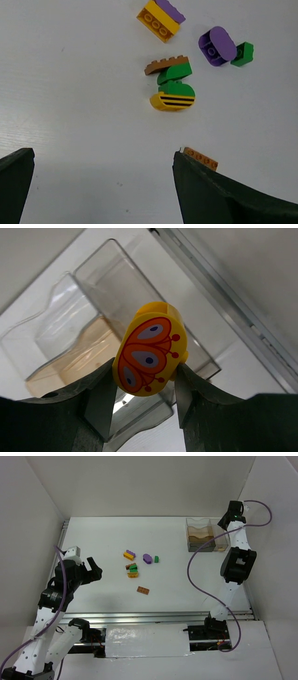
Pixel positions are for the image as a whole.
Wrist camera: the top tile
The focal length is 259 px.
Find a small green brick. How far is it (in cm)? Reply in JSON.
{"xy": [242, 53], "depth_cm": 44.1}
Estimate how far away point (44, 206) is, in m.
0.342
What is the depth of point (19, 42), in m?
0.354
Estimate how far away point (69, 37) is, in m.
0.377
